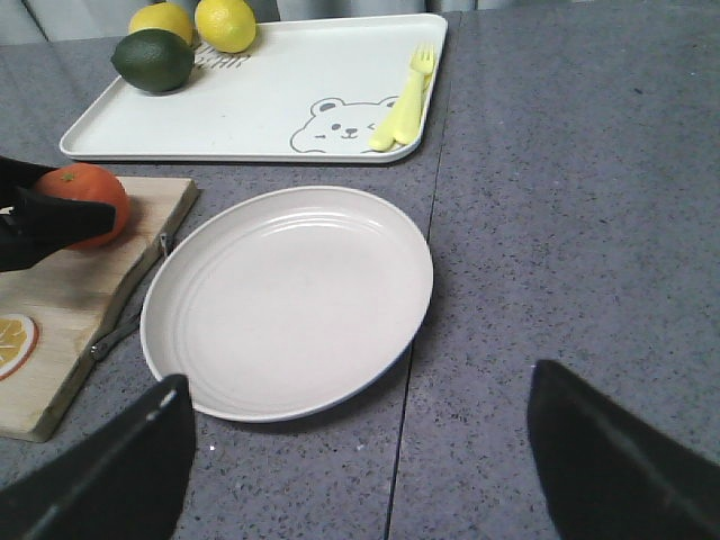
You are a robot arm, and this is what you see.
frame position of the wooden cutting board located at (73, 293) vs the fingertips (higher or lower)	higher
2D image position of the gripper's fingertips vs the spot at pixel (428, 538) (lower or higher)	higher
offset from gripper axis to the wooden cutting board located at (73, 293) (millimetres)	left 216, down 100
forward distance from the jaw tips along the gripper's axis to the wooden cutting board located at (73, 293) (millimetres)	280
